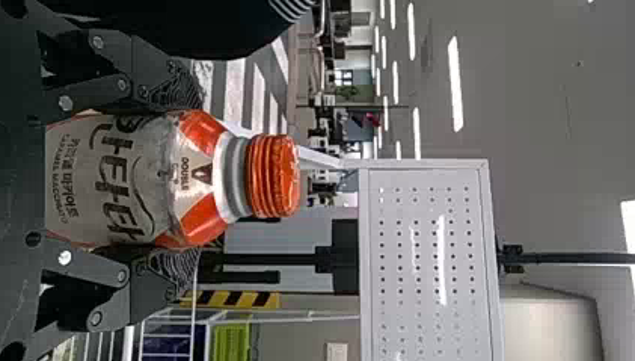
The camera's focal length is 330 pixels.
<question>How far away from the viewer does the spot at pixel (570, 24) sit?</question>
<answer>That's 223.0 centimetres.</answer>
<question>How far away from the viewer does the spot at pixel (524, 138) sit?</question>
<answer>That's 267.1 centimetres.</answer>
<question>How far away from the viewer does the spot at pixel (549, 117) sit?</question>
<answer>That's 238.8 centimetres.</answer>
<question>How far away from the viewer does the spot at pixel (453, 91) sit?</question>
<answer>That's 414.1 centimetres.</answer>
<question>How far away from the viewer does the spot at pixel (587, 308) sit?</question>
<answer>That's 190.9 centimetres.</answer>
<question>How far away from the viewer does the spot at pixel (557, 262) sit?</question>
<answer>That's 127.1 centimetres.</answer>
